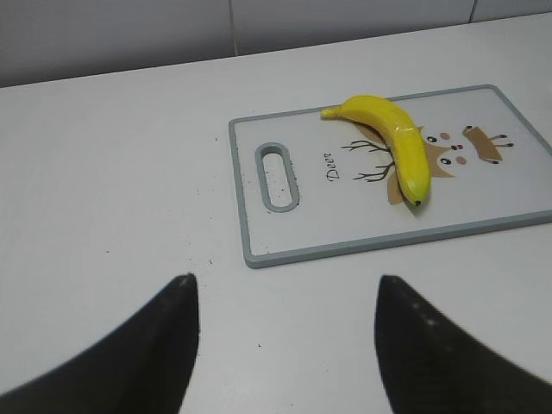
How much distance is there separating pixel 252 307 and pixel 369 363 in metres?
0.110

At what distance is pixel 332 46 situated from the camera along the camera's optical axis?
2.215ft

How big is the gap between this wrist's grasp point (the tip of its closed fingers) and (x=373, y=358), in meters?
0.263

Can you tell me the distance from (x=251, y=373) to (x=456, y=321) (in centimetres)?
18.1

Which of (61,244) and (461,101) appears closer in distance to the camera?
(61,244)

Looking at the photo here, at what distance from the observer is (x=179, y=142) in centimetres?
53.7

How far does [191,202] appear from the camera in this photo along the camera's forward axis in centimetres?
47.0

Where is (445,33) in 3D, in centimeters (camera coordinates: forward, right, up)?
(68.6, 26.7, 25.8)

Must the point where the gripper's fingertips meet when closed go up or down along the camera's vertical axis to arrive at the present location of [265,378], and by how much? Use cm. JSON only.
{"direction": "down", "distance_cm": 11.6}

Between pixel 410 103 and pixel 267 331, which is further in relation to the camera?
pixel 410 103

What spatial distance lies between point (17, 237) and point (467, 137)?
0.518m

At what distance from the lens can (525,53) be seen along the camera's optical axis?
64.0cm

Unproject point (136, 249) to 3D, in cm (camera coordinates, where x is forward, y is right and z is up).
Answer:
(43.1, -14.4, -5.6)

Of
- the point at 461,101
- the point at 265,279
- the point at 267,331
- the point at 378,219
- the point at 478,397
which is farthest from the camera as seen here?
the point at 461,101

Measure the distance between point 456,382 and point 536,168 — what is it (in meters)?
0.485

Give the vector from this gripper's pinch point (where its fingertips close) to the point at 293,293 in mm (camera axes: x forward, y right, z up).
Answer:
(272, 11, -60)

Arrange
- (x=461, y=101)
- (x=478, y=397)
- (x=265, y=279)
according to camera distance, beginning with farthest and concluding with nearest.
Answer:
(x=461, y=101), (x=265, y=279), (x=478, y=397)

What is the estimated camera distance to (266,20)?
0.670 meters

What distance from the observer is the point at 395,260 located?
1.349 feet

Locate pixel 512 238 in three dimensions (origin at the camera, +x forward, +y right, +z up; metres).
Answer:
(0.422, 0.231, -0.044)

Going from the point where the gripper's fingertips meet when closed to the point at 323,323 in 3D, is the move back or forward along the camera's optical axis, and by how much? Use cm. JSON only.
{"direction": "forward", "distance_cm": 25.1}

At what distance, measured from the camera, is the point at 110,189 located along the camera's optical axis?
1.600ft

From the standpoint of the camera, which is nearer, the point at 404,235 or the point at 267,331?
the point at 267,331

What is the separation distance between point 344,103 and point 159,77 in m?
0.287

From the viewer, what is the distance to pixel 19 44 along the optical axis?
0.637 metres

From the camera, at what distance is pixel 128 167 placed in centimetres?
51.0

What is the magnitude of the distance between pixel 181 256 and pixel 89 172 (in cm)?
17.7
